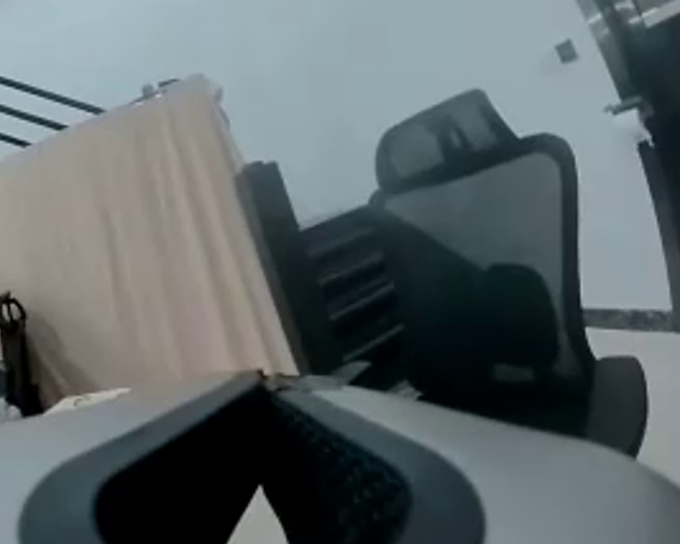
Estimate the camera's range to the spot at [576, 231]. In m, please. Digits only.
=> 0.75
How far away from the viewer does the spot at [70, 282] sit in m? Digits only.
=> 1.47
How far away does the spot at [8, 358] sit from the point where this was shot in m? Digits only.
=> 1.35
closest to cam between the spot at [111, 351] and the spot at [402, 205]?
=> spot at [402, 205]
